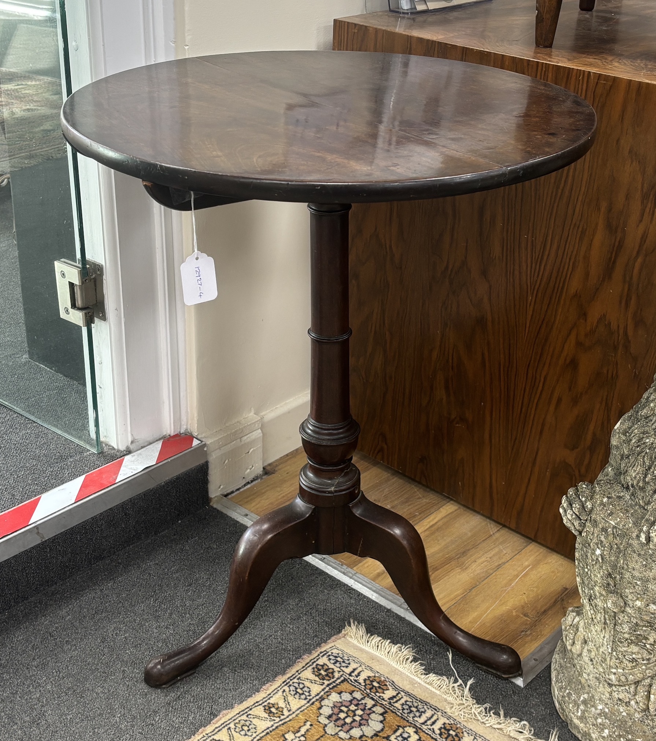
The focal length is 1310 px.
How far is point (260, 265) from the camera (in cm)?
191.0
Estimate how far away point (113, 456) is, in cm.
188.3
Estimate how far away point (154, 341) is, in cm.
185.7
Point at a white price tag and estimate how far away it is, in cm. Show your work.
Pixel: (198, 279)
Edge pixels: (198, 252), (198, 303)
Apparent span = 303 - 252 = 51 px
Real span ~ 5.9 cm
Distance = focal length * real span / apparent span = 1310 * 5.9 / 51 = 151.5 cm
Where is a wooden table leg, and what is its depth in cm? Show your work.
Pixel: (329, 489)
Edge pixels: (329, 207), (329, 552)
Apparent span = 552 - 207 = 345 px
Real span ~ 42.9 cm
Distance = focal length * real span / apparent span = 1310 * 42.9 / 345 = 162.9 cm
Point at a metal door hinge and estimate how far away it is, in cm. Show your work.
Pixel: (80, 292)
Edge pixels: (70, 260), (89, 323)
Apparent span = sqrt((89 - 70)**2 + (323 - 260)**2) = 66 px
Real span ~ 9.1 cm
Distance = focal length * real span / apparent span = 1310 * 9.1 / 66 = 180.6 cm
